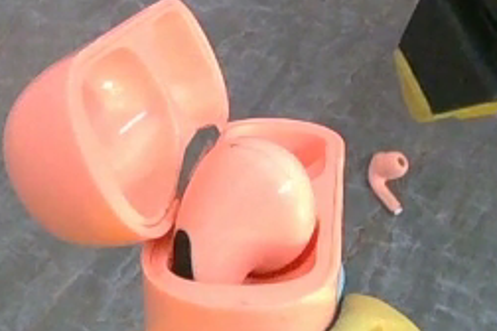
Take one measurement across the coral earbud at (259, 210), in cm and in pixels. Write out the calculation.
Physical size ≈ 1.5 cm
Endpoints: (178, 210), (314, 210)
Size in the image = 314 - 178 = 136 px
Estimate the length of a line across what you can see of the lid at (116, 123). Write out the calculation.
Physical size ≈ 2.1 cm
Endpoints: (74, 54), (172, 214)
Size in the image = √((172 - 74)² + (214 - 54)²) = 188 px
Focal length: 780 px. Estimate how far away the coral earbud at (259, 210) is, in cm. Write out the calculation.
Distance = focal length × physical size / size in the image = 780 × 1.5 / 136 = 8.6 cm
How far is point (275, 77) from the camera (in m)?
0.436
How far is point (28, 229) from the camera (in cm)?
36.5
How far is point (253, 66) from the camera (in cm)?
44.0
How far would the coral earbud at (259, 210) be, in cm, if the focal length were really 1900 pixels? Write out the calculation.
Distance = focal length × physical size / size in the image = 1900 × 1.5 / 136 = 21.0 cm
